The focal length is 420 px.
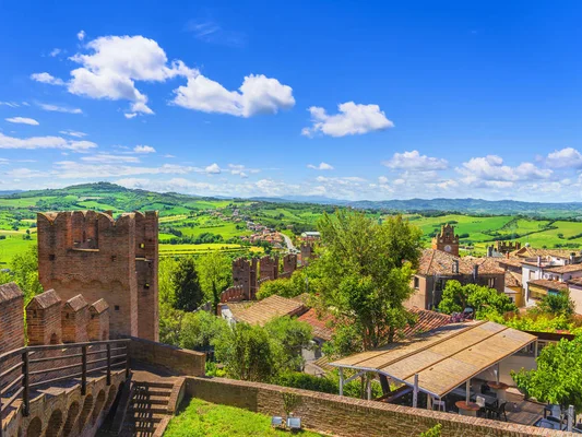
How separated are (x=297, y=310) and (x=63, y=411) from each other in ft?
80.3

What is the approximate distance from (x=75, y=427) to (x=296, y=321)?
53.1ft

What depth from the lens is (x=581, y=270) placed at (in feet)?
167

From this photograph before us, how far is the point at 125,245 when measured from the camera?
14.1 meters

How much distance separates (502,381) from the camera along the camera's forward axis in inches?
763

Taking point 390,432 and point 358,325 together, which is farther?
point 358,325

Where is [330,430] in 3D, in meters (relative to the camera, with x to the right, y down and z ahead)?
(1.04, 5.62, 11.27)

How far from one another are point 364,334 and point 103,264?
11223 mm

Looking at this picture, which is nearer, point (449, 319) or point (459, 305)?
point (449, 319)

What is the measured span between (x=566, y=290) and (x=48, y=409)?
4826 cm

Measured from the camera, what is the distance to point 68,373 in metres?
9.97

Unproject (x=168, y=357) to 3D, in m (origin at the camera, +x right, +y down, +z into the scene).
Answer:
(-4.03, 4.59, 13.87)

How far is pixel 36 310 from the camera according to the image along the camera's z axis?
29.5ft

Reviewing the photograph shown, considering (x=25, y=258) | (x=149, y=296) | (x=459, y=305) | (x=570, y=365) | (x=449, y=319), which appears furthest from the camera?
(x=25, y=258)

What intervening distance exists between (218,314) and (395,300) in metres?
30.6

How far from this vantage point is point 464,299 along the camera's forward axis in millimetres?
35969

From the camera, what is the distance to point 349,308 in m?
18.2

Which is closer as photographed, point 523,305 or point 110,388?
point 110,388

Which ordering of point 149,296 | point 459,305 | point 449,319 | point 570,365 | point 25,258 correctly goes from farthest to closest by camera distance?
1. point 25,258
2. point 459,305
3. point 449,319
4. point 149,296
5. point 570,365

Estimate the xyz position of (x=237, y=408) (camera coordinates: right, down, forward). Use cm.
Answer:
(-157, 555, 1240)

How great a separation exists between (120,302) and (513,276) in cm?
5426

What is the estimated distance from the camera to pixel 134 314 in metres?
14.9

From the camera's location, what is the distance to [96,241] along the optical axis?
586 inches
